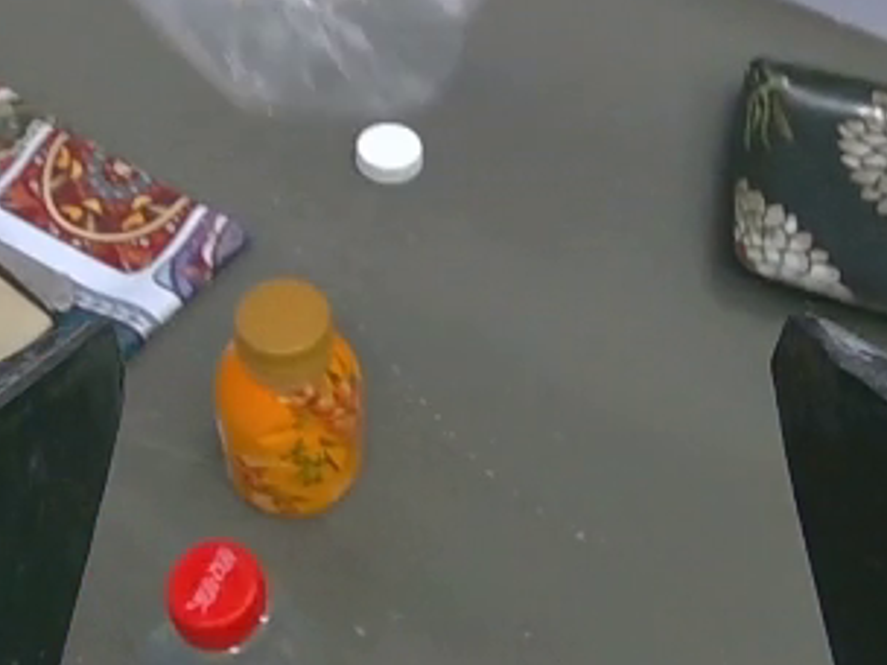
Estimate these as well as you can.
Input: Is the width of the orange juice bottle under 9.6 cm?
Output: yep
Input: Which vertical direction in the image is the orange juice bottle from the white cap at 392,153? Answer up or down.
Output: down
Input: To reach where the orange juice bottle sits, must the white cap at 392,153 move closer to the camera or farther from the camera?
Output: closer
